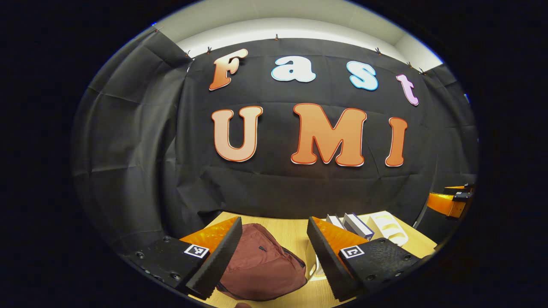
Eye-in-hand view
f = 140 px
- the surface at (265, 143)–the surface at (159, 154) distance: 57.7 cm
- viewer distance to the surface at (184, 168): 67.1 cm
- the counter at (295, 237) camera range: 57.2 cm
